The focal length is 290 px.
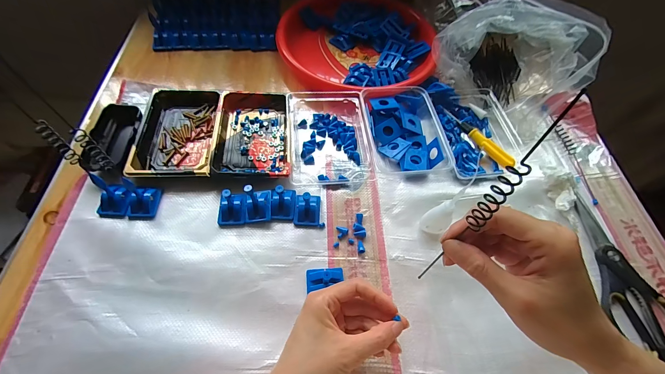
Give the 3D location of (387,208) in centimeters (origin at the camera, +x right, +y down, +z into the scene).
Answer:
(7.7, 3.0, 40.7)

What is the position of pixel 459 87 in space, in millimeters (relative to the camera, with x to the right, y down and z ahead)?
(231, -181, 529)

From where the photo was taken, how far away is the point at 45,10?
999mm

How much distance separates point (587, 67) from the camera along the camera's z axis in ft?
1.554

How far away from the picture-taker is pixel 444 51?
0.530 m

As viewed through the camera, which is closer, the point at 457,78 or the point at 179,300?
the point at 179,300

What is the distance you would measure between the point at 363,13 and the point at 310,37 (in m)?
0.139

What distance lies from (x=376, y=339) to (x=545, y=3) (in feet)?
1.946

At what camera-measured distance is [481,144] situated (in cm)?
46.4

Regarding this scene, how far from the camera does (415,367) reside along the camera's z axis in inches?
12.26

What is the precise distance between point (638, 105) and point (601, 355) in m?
1.696

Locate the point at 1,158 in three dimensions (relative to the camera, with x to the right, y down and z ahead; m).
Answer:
(-0.966, -0.084, 0.850)

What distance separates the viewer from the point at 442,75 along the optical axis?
0.541m

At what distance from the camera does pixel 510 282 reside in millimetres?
199

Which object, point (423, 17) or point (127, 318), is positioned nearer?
point (127, 318)

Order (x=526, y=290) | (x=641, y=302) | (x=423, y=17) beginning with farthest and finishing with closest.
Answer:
(x=423, y=17) > (x=641, y=302) > (x=526, y=290)

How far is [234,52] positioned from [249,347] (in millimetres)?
511

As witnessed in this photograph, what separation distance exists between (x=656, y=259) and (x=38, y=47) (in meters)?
1.697

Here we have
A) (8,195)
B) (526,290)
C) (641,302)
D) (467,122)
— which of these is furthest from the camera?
(8,195)

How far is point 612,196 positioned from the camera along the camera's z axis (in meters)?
0.446

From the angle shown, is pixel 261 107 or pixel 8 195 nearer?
pixel 261 107

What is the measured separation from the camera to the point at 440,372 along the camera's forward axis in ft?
1.022

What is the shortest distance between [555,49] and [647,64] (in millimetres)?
1153
